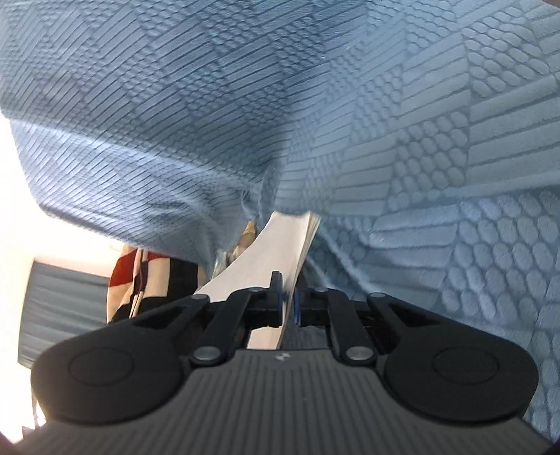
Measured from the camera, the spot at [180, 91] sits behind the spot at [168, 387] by 8.9 inches.
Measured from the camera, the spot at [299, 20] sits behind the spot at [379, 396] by 7.1 inches.
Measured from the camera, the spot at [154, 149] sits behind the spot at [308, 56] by 2.3 inches.
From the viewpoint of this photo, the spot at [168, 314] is 3.0 inches away.
